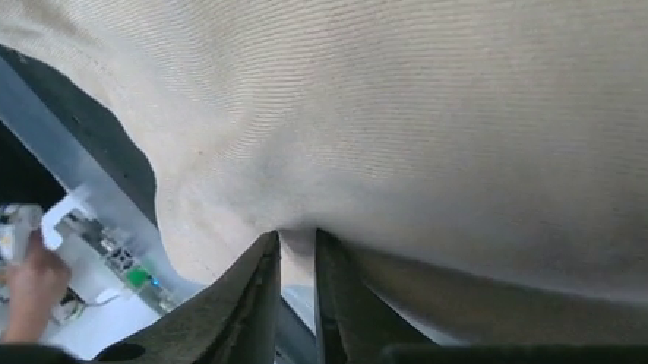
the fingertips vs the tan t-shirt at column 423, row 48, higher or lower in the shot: lower
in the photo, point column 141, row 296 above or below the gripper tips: below
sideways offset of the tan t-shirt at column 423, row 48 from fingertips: right by 2.0 cm
